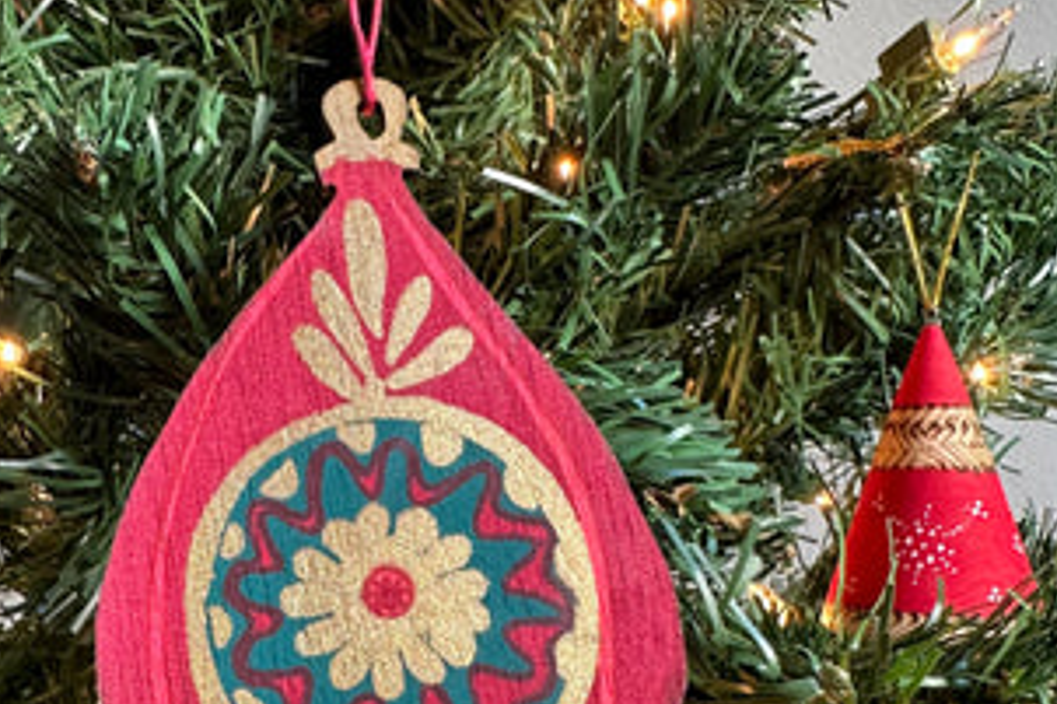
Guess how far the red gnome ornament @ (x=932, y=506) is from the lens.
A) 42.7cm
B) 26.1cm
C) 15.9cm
A) 42.7cm
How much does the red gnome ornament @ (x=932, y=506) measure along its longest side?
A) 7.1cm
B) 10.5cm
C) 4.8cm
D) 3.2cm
C) 4.8cm
